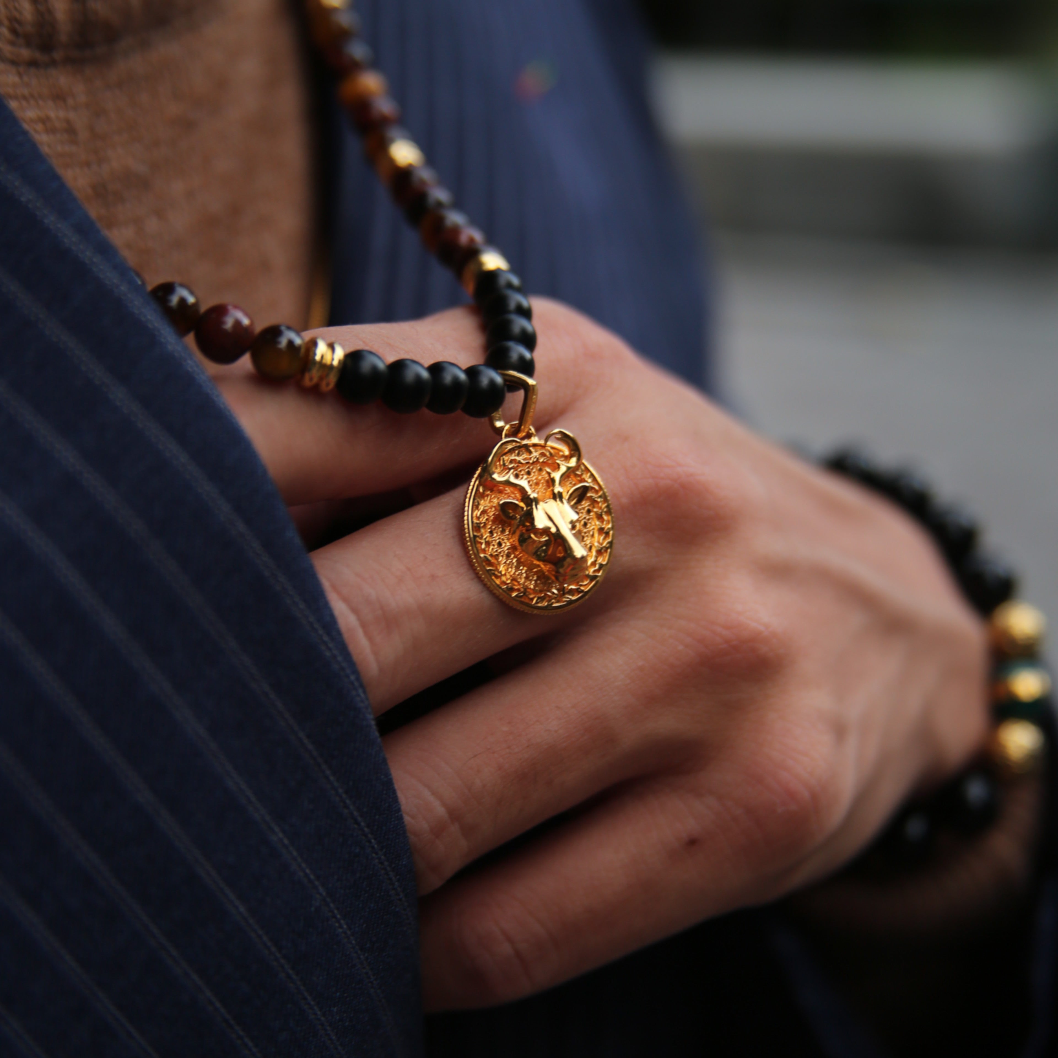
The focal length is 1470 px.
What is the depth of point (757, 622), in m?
0.192
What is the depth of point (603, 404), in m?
0.194
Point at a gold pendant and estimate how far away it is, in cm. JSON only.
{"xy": [537, 515], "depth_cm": 17.9}
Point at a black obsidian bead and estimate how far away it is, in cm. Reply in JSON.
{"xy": [986, 582], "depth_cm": 26.6}
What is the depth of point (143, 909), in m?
0.154
